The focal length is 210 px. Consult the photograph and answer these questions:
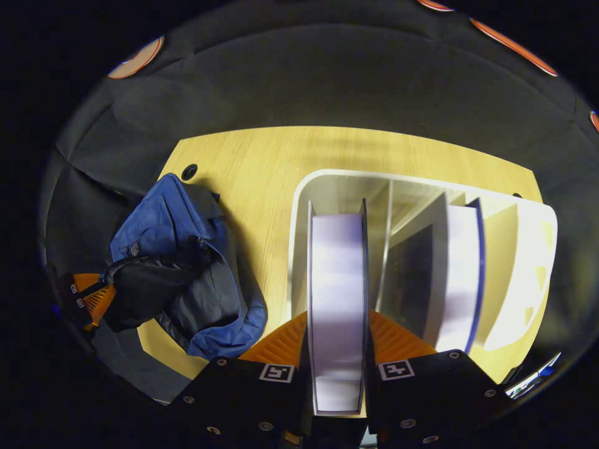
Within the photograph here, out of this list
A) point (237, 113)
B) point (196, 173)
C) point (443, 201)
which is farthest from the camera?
point (196, 173)

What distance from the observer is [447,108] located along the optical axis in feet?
0.711

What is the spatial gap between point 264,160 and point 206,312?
0.376 meters

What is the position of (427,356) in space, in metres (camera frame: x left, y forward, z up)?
(-0.054, 0.055, -0.068)

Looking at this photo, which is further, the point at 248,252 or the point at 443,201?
the point at 248,252

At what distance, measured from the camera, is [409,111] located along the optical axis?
273 millimetres

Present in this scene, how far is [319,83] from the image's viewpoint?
0.248 meters

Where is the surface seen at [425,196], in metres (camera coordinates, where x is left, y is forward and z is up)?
(-0.115, 0.155, 0.031)

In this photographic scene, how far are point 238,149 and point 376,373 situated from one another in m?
0.508

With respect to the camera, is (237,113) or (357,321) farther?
(237,113)

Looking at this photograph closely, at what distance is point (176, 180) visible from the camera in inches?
11.09

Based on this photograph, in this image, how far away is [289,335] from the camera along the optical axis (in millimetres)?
103

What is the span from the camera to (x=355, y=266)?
0.391ft

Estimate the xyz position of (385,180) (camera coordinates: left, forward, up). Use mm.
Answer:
(-71, 152, 43)

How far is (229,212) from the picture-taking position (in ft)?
1.350

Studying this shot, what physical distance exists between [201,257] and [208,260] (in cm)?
1.4

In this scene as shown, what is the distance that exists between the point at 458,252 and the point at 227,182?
0.449 m

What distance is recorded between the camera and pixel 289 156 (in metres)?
0.412

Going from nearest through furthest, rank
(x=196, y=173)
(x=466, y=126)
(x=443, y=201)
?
(x=443, y=201)
(x=466, y=126)
(x=196, y=173)

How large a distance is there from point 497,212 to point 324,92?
34.0cm

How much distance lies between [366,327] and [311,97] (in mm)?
395

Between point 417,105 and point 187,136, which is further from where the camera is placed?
point 187,136

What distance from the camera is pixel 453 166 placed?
0.328 metres
